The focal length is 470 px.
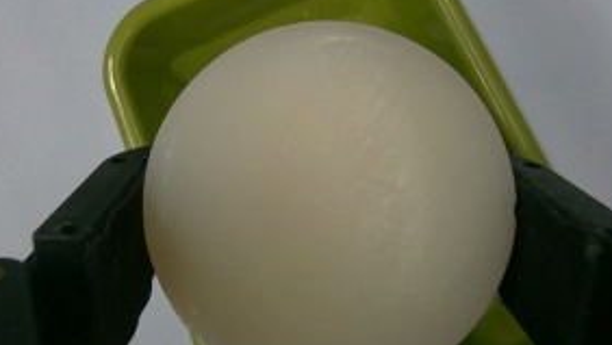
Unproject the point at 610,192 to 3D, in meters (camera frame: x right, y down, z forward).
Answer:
(0.088, 0.005, 0.144)

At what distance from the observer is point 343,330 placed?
7.6 centimetres

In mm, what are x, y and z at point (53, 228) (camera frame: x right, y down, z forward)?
(-36, 8, 65)

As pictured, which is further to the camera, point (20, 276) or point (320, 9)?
point (320, 9)

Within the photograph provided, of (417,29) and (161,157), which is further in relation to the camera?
(417,29)

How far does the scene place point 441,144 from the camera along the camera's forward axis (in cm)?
7.5

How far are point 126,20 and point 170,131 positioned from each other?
0.059 metres

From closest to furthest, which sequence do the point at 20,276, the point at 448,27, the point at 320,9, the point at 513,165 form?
the point at 20,276
the point at 513,165
the point at 448,27
the point at 320,9

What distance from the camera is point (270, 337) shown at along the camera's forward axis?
76 millimetres

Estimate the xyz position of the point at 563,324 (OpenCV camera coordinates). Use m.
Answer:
(0.039, 0.023, 0.077)

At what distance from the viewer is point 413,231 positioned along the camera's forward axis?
0.075 metres

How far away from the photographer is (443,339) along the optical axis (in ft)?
0.261

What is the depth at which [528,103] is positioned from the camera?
148 millimetres

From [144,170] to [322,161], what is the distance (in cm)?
3.4

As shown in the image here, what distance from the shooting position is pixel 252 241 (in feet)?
0.242

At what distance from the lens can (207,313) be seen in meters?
0.077

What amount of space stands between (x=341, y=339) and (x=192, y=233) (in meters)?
0.029

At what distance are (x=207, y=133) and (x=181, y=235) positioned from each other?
0.017 metres

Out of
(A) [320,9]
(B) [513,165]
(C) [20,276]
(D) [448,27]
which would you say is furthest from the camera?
(A) [320,9]

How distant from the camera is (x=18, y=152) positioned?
15.7 centimetres

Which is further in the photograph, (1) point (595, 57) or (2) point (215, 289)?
(1) point (595, 57)

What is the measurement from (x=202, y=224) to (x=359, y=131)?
29 millimetres

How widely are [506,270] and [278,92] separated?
5.4 cm
